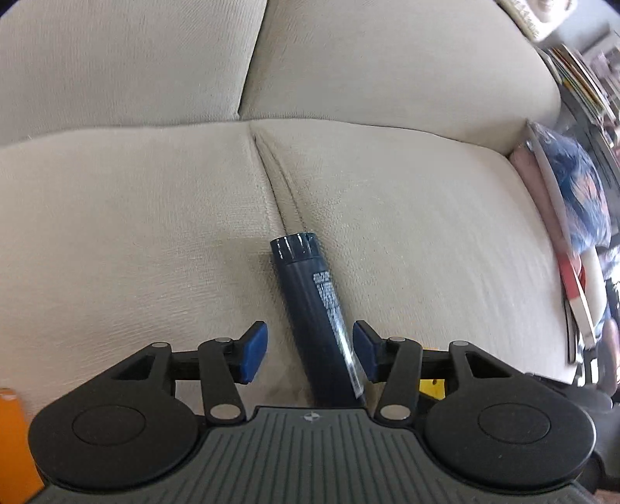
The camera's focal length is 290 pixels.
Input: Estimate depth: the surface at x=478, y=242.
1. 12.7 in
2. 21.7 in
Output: 1. 12.7 in
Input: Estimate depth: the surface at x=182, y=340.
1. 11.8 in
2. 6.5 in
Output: 2. 6.5 in
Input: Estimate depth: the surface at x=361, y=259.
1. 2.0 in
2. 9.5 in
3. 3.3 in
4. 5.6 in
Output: 2. 9.5 in
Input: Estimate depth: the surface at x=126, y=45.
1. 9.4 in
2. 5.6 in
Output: 2. 5.6 in
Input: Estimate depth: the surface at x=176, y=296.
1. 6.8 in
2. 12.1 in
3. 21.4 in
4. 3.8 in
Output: 1. 6.8 in
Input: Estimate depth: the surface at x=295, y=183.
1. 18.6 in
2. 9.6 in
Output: 2. 9.6 in
